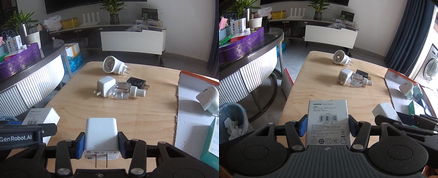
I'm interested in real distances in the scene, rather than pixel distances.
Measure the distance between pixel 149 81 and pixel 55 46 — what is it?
0.530 metres

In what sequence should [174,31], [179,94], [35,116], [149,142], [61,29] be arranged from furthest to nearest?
[61,29]
[174,31]
[179,94]
[149,142]
[35,116]

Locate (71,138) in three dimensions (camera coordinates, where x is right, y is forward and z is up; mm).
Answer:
(-71, 215, -90)

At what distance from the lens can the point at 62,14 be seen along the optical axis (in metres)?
1.462

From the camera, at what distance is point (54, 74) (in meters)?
0.627

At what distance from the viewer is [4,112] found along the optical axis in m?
0.418

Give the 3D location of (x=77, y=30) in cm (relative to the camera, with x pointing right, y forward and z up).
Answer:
(-34.5, 127.7, 67.2)

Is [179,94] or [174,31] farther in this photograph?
[174,31]

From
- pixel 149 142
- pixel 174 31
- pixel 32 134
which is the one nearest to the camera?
pixel 32 134

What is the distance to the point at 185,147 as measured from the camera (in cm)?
17.8

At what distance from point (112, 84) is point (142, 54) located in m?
1.375

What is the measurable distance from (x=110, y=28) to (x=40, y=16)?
48.35 inches

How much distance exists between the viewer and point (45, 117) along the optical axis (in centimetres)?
15.4

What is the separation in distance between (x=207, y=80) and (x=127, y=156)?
33.5cm

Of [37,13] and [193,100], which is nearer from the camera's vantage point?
[193,100]

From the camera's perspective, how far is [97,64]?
48.3 centimetres

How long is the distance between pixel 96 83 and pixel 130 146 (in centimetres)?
28.9

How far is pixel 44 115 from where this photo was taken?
0.159m

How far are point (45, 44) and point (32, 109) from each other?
65.8cm

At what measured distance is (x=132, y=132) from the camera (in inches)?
8.63

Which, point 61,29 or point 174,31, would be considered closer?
point 174,31

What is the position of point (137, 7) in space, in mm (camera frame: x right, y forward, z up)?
(335, 1228, 963)

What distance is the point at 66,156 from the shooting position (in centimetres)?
6.6
